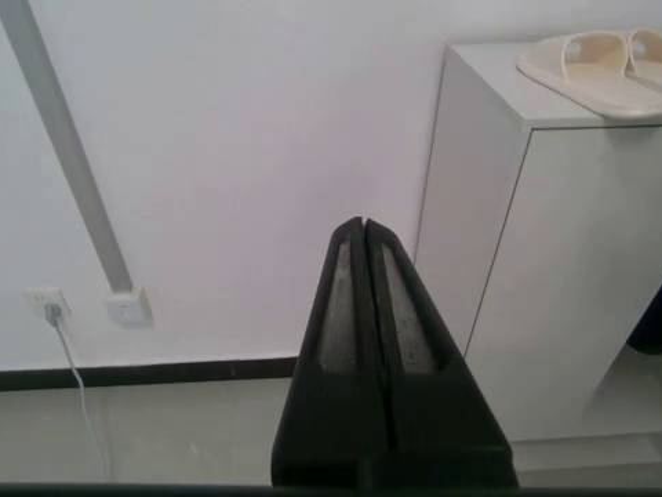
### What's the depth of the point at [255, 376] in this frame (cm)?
103.3

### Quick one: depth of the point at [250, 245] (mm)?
826

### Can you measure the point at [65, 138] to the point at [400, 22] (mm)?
526

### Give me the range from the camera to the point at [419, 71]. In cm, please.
67.6

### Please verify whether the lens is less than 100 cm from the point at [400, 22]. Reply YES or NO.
YES

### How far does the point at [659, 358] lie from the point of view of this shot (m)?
0.906

